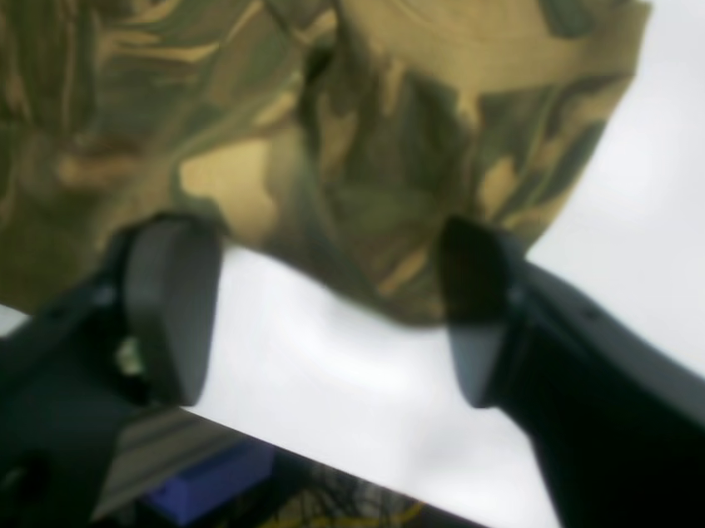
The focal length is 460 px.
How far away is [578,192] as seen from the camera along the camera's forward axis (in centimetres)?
14.5

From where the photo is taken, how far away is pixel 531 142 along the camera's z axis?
13.9cm

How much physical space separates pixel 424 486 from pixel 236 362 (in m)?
0.105

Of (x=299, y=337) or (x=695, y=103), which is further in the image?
(x=299, y=337)

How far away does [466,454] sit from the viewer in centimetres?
17.7

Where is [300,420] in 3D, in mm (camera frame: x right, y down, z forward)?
(-25, 73, 210)

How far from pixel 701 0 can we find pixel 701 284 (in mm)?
87

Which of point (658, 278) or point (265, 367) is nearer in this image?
point (658, 278)

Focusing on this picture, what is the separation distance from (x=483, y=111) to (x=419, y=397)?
0.110 meters

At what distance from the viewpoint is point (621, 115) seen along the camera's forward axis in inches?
5.65

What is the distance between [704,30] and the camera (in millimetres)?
144

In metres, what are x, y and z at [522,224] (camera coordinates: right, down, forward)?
(0.051, -0.012, 0.142)

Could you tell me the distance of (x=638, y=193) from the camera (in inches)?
6.04

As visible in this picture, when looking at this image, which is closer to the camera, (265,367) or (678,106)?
(678,106)

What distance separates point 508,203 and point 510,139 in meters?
0.019

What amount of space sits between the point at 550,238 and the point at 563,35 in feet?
0.196

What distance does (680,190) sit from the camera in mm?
149

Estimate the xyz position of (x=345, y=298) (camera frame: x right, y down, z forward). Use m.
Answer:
(-0.004, 0.015, 0.196)

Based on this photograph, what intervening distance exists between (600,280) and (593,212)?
0.95 inches

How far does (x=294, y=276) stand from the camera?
0.683 feet

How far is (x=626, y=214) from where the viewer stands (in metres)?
0.155
